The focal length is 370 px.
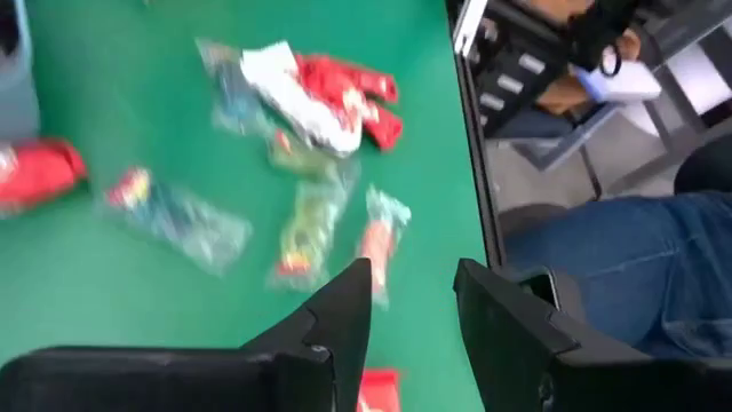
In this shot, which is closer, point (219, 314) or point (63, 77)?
point (219, 314)

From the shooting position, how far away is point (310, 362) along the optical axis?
0.153 feet

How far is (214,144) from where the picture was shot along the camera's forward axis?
239mm

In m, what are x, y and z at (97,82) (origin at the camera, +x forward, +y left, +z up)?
(0.224, 0.166, 0.078)

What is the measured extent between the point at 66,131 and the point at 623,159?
101.86 inches

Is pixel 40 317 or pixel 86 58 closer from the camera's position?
pixel 40 317

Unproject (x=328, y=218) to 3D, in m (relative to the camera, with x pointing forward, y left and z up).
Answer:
(0.241, 0.026, -0.005)

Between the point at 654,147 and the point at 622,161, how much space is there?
0.609 feet

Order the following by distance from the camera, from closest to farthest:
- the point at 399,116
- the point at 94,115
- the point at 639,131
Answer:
1. the point at 94,115
2. the point at 399,116
3. the point at 639,131

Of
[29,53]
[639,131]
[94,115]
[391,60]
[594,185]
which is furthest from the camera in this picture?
[639,131]

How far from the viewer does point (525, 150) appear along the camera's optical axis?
1.158 metres

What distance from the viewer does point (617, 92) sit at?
73.1cm

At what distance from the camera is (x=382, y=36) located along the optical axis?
382mm

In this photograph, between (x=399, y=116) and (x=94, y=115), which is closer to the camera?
(x=94, y=115)

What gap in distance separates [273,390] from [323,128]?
236 mm

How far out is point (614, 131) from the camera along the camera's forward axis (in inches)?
91.22

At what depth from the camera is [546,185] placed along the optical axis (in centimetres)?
182.6

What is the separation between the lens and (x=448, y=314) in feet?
0.847

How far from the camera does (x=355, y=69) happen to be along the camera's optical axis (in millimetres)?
300

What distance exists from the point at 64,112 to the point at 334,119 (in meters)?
0.159

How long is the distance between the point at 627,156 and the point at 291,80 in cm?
249.0

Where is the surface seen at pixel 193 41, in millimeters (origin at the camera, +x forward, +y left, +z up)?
(271, 129, 124)

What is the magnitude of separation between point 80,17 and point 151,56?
0.153 feet
